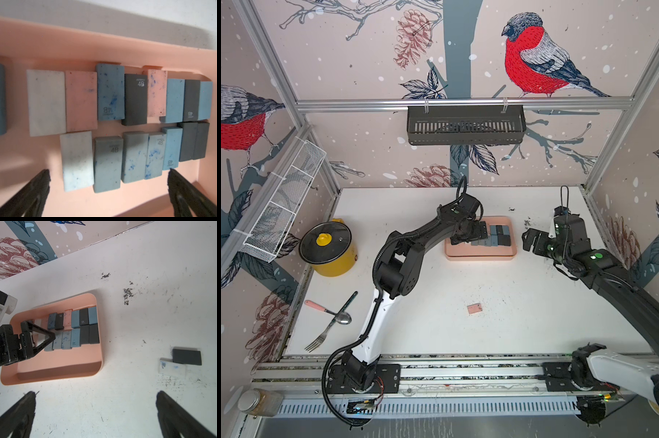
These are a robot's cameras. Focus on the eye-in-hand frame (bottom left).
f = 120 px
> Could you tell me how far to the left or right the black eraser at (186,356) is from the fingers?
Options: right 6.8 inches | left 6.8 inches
right 6.8 inches
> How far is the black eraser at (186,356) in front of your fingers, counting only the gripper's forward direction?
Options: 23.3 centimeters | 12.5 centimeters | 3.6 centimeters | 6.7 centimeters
12.5 centimeters
